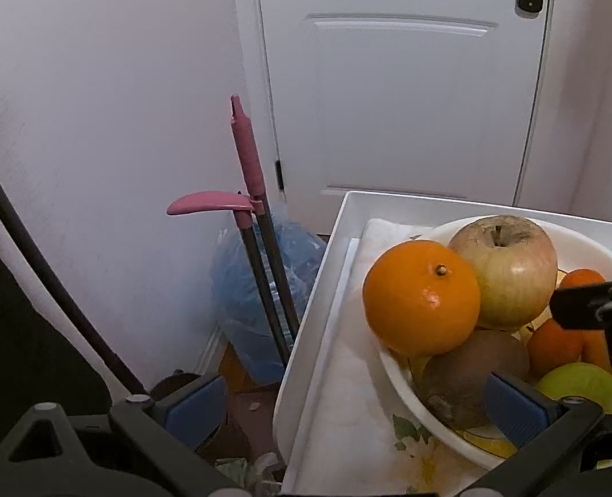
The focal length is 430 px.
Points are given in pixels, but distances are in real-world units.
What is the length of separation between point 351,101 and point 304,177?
313mm

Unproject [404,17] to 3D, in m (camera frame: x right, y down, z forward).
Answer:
(0.235, -0.597, 0.960)

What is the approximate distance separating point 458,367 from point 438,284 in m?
0.04

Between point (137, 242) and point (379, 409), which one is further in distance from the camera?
point (137, 242)

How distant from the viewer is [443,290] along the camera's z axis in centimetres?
18.9

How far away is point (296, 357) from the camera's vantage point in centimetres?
21.5

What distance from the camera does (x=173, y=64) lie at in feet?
2.70

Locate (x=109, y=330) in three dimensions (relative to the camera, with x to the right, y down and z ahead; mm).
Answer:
(-364, 142, 716)

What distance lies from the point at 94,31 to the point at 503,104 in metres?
0.99

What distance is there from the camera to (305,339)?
227 millimetres

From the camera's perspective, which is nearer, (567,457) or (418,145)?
(567,457)

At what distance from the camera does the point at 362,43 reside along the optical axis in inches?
40.76

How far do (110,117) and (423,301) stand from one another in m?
0.67

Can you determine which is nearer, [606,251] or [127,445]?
[127,445]

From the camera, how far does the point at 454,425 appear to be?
189 millimetres

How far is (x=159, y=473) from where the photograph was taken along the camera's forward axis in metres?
0.07

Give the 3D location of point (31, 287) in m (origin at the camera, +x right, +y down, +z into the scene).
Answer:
(-0.405, 0.047, 0.529)

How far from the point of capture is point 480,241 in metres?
0.23

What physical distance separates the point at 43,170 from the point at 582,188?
1.31 metres

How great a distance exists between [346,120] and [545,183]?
0.64 meters

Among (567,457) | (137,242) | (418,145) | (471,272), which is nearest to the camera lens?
(567,457)

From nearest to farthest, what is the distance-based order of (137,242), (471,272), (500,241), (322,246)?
(471,272) < (500,241) < (137,242) < (322,246)

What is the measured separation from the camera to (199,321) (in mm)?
1058
